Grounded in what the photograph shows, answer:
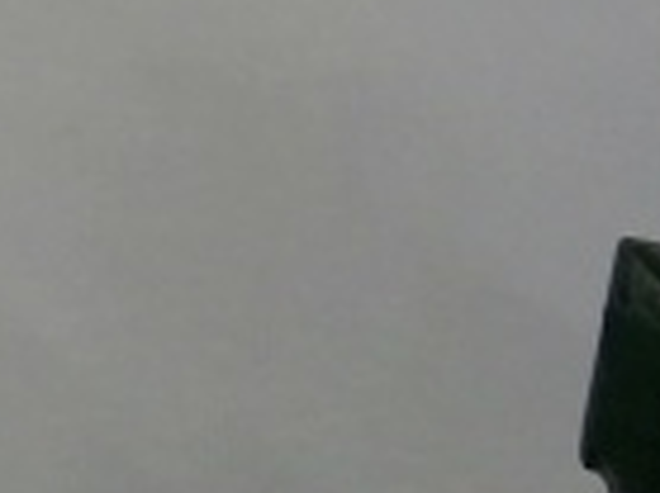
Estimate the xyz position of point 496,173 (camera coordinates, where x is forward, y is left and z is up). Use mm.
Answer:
(202, -29, 13)

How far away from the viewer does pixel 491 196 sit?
0.199m

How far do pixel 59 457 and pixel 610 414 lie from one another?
0.092 metres

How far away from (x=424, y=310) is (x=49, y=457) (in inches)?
2.68

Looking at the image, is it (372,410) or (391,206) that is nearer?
(372,410)

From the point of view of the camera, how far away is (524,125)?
0.684ft

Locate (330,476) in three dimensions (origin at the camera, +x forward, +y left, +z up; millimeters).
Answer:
(166, 1, -36)

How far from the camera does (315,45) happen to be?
0.213m

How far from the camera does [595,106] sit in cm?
21.3

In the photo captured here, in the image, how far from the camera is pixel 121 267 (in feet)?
0.587

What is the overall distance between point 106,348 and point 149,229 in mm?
25

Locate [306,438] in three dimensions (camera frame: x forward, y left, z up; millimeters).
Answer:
(168, 4, -31)

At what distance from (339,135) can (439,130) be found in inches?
0.73

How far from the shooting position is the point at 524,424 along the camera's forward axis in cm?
17.6

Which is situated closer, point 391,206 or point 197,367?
point 197,367

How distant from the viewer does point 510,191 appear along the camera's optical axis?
0.200m

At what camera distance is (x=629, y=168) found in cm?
20.6

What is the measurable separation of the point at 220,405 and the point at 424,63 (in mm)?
84

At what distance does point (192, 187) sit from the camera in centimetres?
19.0
